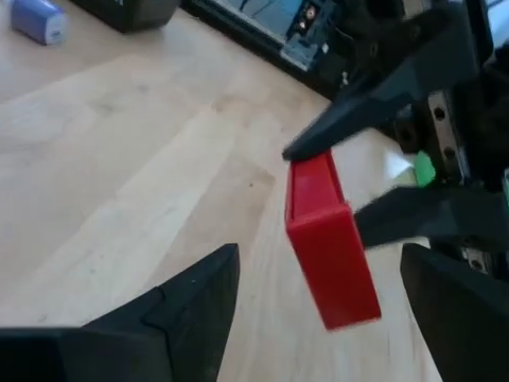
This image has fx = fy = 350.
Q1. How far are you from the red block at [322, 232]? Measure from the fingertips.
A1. Approximately 3.9 centimeters.

